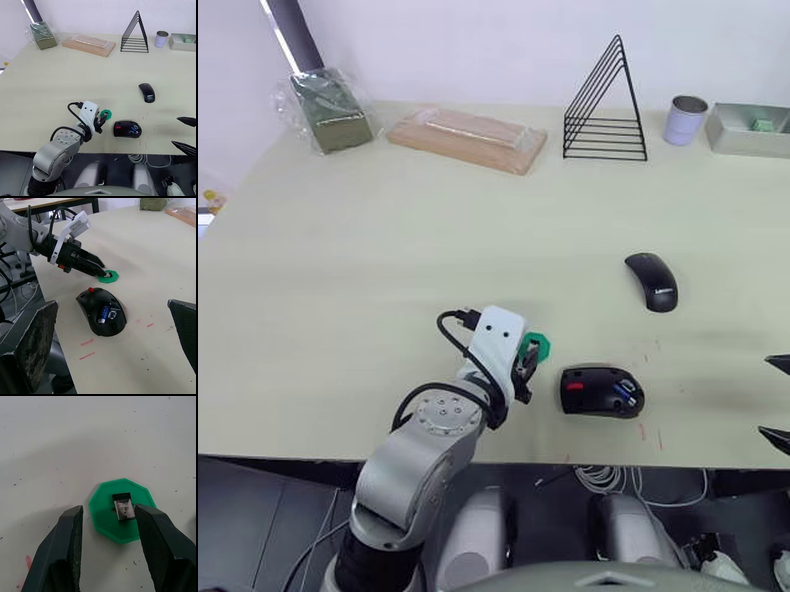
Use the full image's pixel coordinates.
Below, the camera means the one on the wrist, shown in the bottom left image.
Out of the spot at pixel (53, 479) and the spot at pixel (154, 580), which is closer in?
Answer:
For the spot at pixel (53, 479) versus the spot at pixel (154, 580), closer to the camera is the spot at pixel (154, 580).
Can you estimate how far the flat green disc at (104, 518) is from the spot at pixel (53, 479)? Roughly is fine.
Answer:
From the spot at pixel (53, 479) to the flat green disc at (104, 518) it is 5 centimetres.
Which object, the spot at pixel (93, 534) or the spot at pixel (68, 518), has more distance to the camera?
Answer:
Of the spot at pixel (93, 534) and the spot at pixel (68, 518), the more remote from the camera is the spot at pixel (93, 534).
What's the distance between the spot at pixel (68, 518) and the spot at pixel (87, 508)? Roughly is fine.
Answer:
Measured in 3D, the distance from the spot at pixel (68, 518) to the spot at pixel (87, 508) is 4 centimetres.
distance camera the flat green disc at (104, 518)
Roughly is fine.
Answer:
The camera's distance to the flat green disc at (104, 518) comes out to 11 centimetres.
